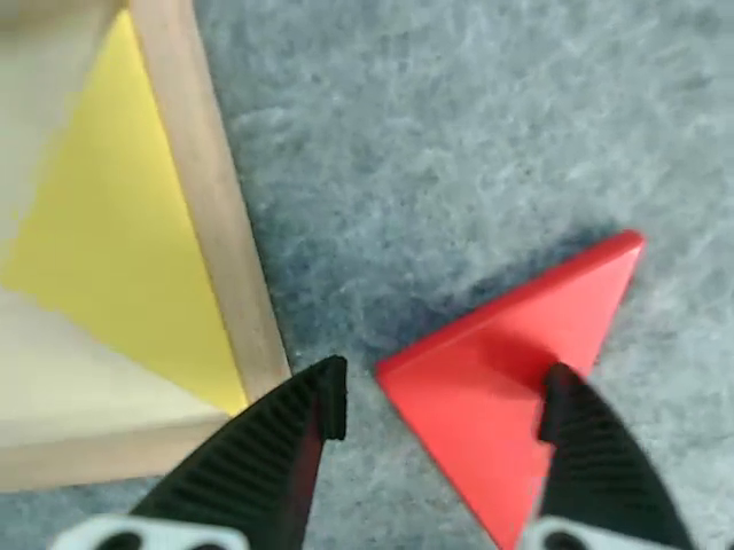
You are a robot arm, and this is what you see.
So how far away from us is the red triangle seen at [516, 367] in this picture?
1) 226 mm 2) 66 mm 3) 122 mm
3) 122 mm
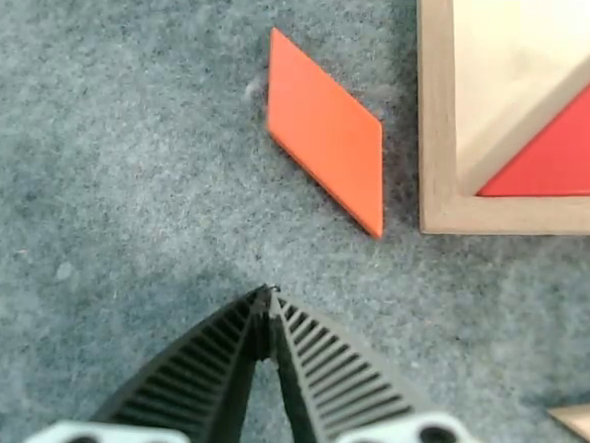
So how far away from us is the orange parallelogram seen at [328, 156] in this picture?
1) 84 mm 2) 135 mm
2) 135 mm
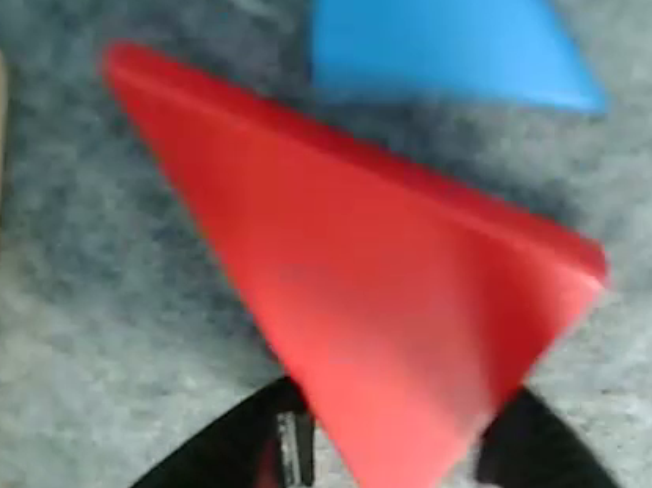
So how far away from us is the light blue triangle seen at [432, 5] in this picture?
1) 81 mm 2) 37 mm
1) 81 mm
